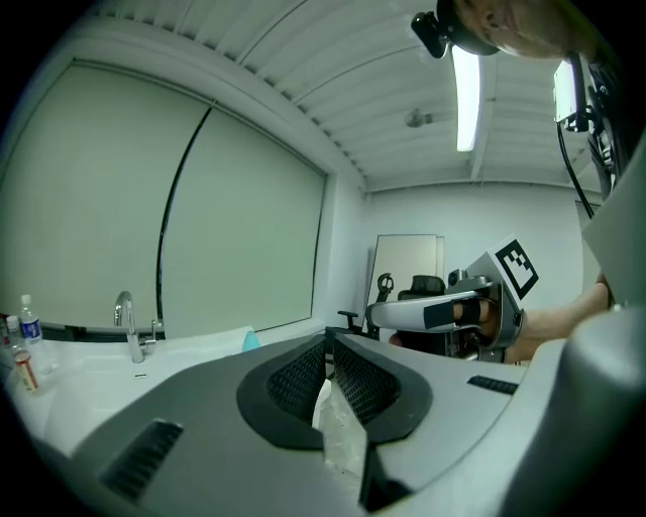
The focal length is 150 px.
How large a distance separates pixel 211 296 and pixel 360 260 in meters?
2.381

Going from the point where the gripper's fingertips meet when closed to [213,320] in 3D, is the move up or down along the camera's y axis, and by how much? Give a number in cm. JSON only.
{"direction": "down", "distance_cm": 48.7}

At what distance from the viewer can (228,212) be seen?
1.188 metres

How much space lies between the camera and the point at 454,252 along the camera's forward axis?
189.4 cm

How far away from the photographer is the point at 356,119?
1.449 metres

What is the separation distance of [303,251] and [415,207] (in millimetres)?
2040

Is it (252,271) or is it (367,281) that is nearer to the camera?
(252,271)

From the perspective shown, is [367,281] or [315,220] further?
[367,281]

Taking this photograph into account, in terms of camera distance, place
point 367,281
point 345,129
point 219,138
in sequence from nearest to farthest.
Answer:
1. point 219,138
2. point 345,129
3. point 367,281

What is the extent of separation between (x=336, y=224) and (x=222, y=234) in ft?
4.877

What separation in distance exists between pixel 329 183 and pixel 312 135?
743mm

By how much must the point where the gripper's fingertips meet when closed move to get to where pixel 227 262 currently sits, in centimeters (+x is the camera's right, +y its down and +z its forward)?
(-90.0, -2.6, 110.0)

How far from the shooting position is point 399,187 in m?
2.469

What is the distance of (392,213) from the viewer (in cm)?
260.8

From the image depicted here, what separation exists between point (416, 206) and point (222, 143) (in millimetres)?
2825

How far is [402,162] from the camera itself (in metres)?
2.076

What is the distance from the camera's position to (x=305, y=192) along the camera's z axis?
1.921 metres

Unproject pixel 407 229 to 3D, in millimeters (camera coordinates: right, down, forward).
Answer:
(1334, -497, 2406)

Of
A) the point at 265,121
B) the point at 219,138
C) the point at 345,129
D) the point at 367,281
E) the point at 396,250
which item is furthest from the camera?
the point at 367,281

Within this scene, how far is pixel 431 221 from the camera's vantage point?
7.145 feet

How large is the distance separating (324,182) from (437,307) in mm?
2445

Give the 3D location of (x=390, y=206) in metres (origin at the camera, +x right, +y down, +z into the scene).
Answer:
(1.142, -0.977, 2.649)

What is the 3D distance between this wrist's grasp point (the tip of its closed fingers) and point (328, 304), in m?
2.090

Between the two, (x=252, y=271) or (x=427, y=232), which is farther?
(x=427, y=232)

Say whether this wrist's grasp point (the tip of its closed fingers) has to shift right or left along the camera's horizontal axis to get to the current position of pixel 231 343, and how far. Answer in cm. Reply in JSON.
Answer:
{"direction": "left", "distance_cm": 44.6}

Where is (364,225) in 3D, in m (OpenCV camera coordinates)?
(0.704, -0.647, 2.885)

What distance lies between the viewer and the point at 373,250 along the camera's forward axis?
2.714 meters
